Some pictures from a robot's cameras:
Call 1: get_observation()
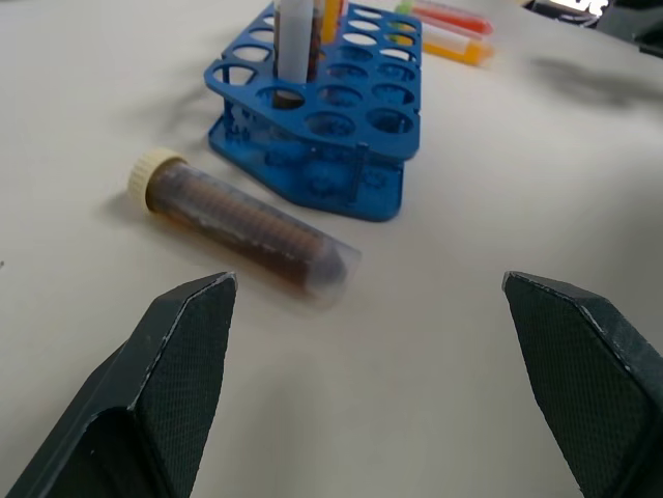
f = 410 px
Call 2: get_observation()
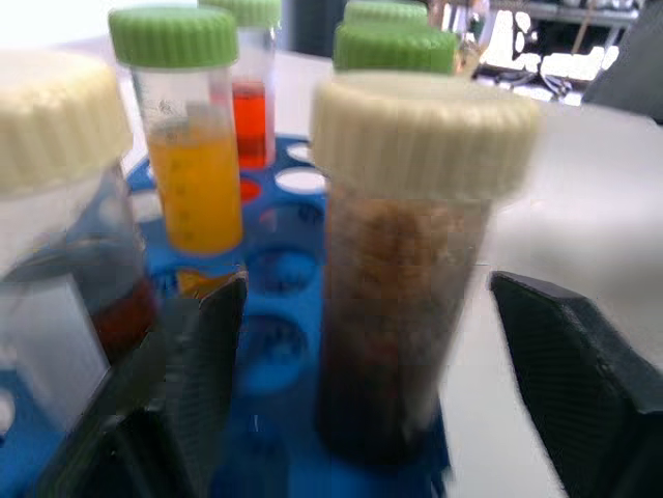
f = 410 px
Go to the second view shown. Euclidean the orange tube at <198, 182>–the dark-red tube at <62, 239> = 0.076 m
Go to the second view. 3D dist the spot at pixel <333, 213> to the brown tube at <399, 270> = 0.016 m
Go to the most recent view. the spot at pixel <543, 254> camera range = 0.232 m
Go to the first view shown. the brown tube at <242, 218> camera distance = 0.195 m
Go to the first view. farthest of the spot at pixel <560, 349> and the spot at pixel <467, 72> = the spot at pixel <467, 72>
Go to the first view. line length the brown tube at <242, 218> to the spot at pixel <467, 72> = 0.325 m
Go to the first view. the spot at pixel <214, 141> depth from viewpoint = 0.257 m
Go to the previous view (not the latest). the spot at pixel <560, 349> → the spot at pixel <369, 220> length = 0.167 m
